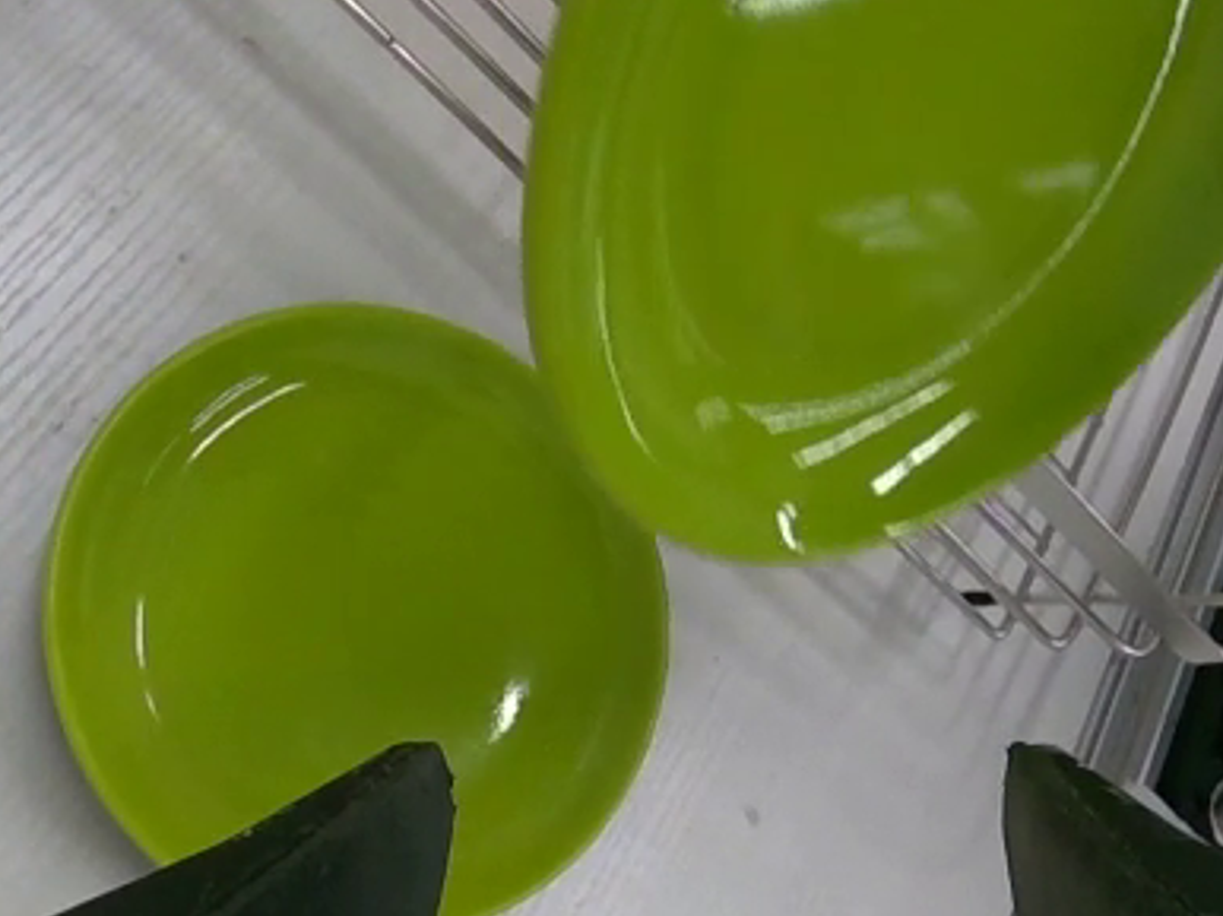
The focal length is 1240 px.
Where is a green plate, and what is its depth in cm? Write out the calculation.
Position in the image: (337, 546)
Edges: (54, 536), (663, 671)
Apparent size = √((663 − 54)² + (671 − 536)²) = 624 px
Real size ≈ 14.8 cm
Distance = focal length × real size ÷ apparent size = 1240 × 14.8 ÷ 624 = 29.4 cm
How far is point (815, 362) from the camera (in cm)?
20.5
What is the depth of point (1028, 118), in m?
0.201
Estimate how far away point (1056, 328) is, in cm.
22.4
